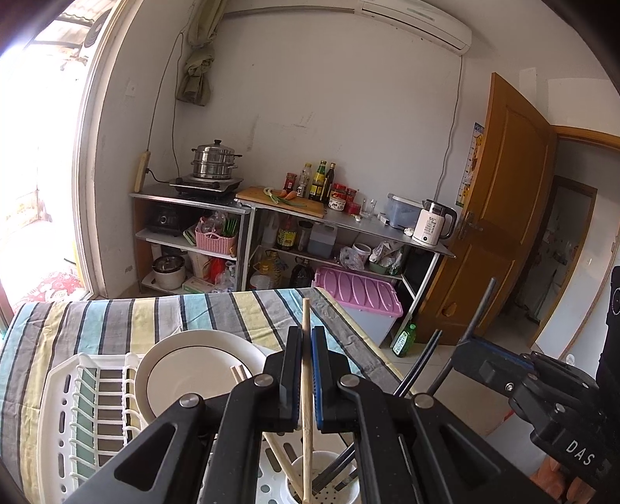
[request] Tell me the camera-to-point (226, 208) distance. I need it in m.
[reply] 1.088 m
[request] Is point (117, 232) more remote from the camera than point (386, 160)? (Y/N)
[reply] N
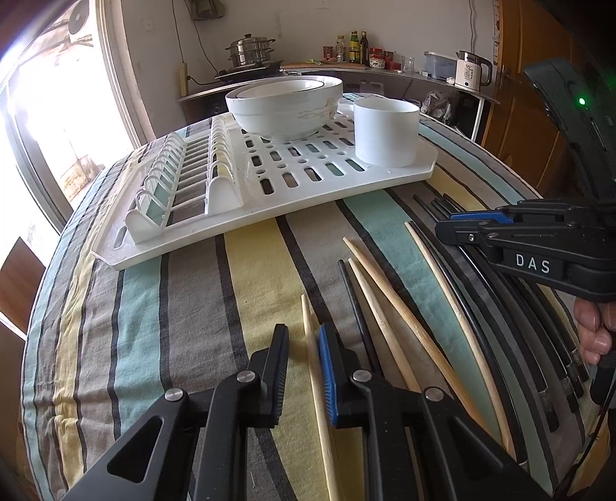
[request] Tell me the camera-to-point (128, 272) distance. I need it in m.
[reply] 0.170 m
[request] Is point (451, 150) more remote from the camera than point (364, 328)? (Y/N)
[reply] Y
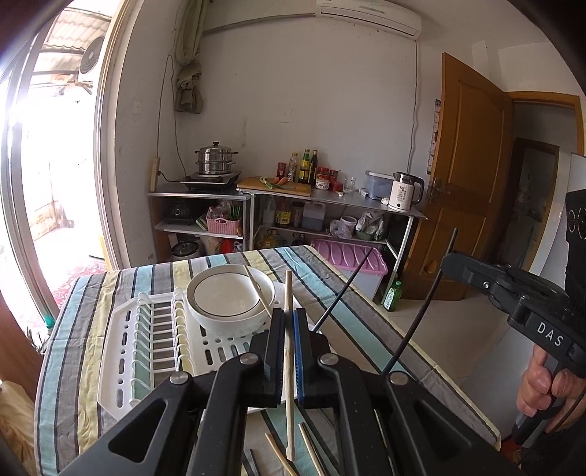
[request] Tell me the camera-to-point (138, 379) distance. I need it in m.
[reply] 0.238 m
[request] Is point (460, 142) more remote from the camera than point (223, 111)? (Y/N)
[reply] N
